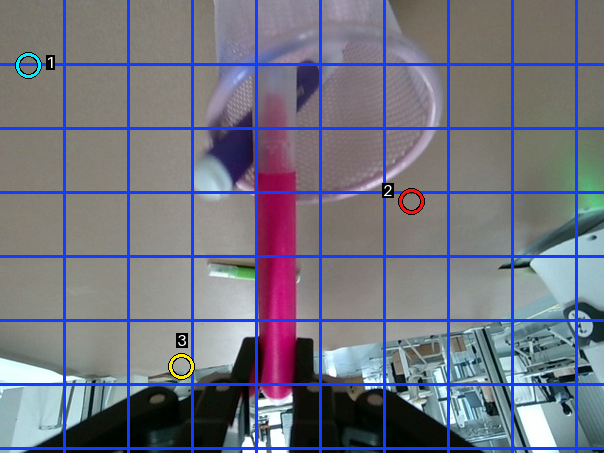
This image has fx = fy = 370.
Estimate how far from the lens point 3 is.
100.2 centimetres.

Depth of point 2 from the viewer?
37.7 centimetres.

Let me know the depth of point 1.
19.7 centimetres.

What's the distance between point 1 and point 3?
95.1 centimetres.

